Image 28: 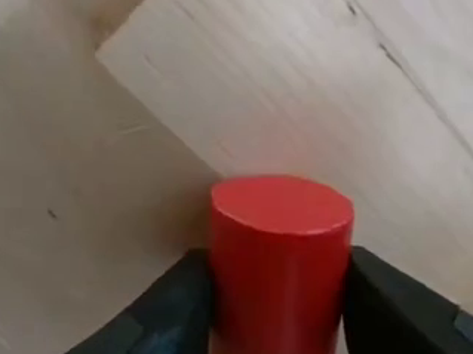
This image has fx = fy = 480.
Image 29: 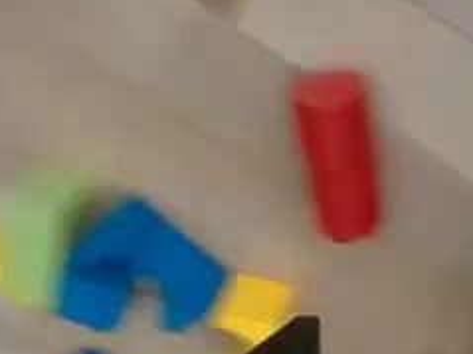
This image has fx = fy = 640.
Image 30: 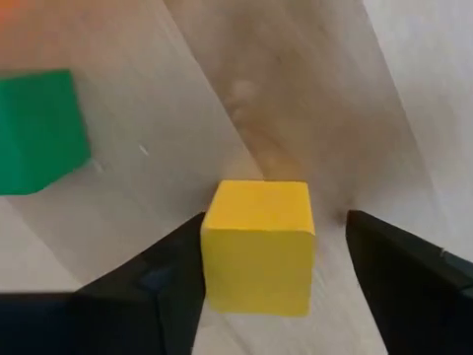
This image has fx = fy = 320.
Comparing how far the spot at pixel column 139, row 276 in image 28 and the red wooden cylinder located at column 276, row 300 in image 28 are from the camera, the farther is the spot at pixel column 139, row 276 in image 28.
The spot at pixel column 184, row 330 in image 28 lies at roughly 6.6 cm from the camera.
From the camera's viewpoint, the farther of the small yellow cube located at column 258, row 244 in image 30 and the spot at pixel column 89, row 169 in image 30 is the spot at pixel column 89, row 169 in image 30.
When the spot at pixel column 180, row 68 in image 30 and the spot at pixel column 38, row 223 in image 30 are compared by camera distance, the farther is the spot at pixel column 38, row 223 in image 30.
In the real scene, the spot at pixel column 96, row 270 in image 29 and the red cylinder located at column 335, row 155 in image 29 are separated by 13.6 cm, point to point.
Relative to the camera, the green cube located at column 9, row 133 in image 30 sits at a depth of 8.0 cm.
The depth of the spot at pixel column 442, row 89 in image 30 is 8.9 cm.
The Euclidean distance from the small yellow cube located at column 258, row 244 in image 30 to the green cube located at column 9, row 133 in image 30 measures 6.8 cm.
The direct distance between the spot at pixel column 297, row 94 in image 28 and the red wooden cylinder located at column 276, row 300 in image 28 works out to 4.4 cm.
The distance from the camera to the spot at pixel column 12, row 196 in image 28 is 10.1 cm.
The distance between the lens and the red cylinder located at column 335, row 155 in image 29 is 23.5 cm.
